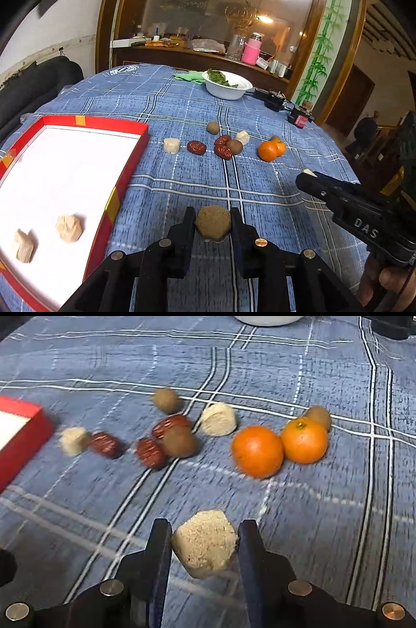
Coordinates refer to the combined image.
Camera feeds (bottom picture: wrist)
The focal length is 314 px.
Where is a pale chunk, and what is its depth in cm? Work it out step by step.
Location: (206, 551)
Endpoints: (180, 562), (233, 526)
Size in pixels = √((233 - 180)² + (562 - 526)²) = 64 px
Physical size ≈ 2.4 cm
Depth = focal length × physical size / size in pixels = 314 × 2.4 / 64 = 11.8 cm
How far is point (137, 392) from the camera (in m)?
0.298
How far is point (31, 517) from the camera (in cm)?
20.5
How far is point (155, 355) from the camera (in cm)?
33.0
